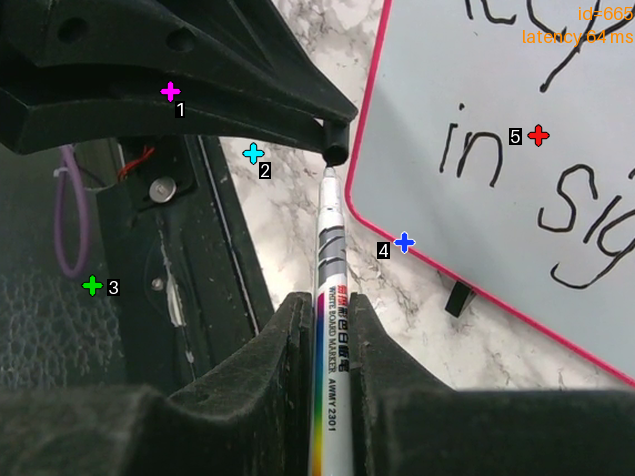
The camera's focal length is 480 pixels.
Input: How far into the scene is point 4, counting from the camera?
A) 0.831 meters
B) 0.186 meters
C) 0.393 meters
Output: C
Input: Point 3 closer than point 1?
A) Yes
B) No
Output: B
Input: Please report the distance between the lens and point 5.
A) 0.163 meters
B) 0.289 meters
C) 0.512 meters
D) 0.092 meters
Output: B
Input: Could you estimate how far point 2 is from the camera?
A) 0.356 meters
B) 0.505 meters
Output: B
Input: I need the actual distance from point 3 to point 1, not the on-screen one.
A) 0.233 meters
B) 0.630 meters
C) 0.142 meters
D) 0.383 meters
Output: D
